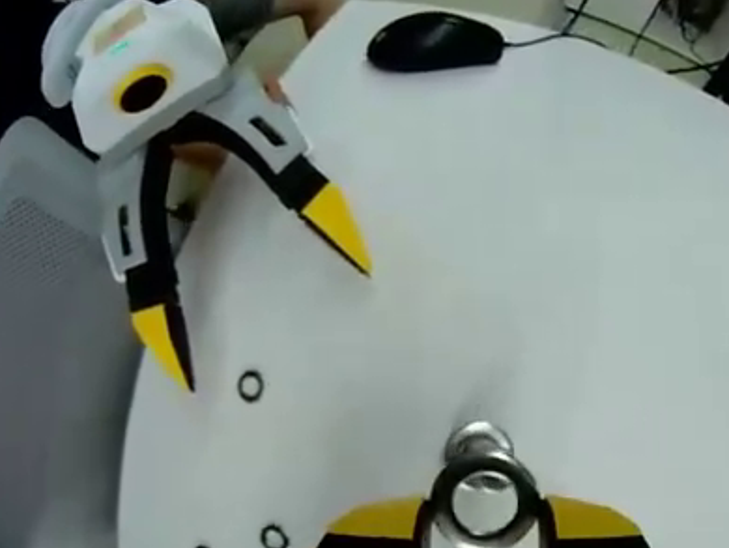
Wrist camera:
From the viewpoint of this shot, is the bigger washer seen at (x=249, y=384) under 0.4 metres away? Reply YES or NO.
YES

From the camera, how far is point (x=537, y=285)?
roughly 0.22 metres

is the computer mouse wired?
Yes, a cable runs from it.

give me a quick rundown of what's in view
The gripper at the bottom edge is holding a dark ring over a shiny metal post on a white table. A second gripper with yellow-tipped fingers is open at the upper left, and small black rings lie on the table at the lower left. A black mouse sits near the top, with a grey chair off to the left.

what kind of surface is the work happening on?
It's a smooth white tabletop with a curved edge.

